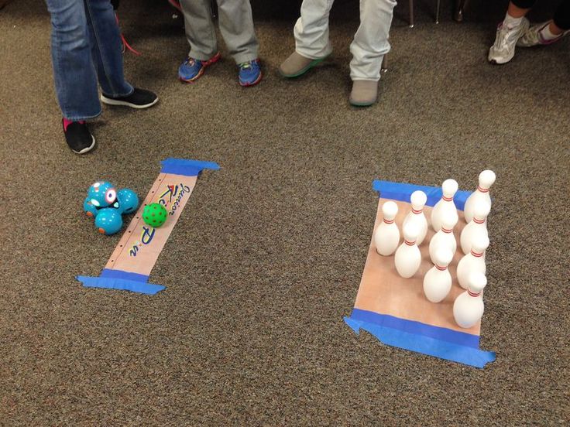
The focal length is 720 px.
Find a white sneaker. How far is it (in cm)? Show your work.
Pixel: (537, 36)
Edge pixels: (516, 42), (569, 30)
Apparent size = √((569 − 516)² + (42 − 30)²) = 54 px
Real size ≈ 21.0 cm
Distance = focal length × real size ÷ apparent size = 720 × 21.0 ÷ 54 = 280.0 cm
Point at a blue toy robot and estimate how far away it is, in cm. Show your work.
Pixel: (109, 206)
Edge pixels: (83, 208), (138, 203)
Apparent size = √((138 − 83)² + (208 − 203)²) = 55 px
Real size ≈ 17.6 cm
Distance = focal length × real size ÷ apparent size = 720 × 17.6 ÷ 55 = 230.4 cm
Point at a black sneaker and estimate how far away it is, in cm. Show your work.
Pixel: (132, 99)
Edge pixels: (101, 100), (157, 98)
Apparent size = √((157 − 101)² + (100 − 98)²) = 56 px
Real size ≈ 21.8 cm
Distance = focal length × real size ÷ apparent size = 720 × 21.8 ÷ 56 = 280.3 cm
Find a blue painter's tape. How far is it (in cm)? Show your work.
Pixel: (424, 344)
Edge pixels: (345, 321), (494, 360)
Apparent size = √((494 − 345)² + (360 − 321)²) = 154 px
Real size ≈ 42.1 cm
Distance = focal length × real size ÷ apparent size = 720 × 42.1 ÷ 154 = 196.8 cm
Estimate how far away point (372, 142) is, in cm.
252.2
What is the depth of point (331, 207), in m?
2.32
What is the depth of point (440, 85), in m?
2.73
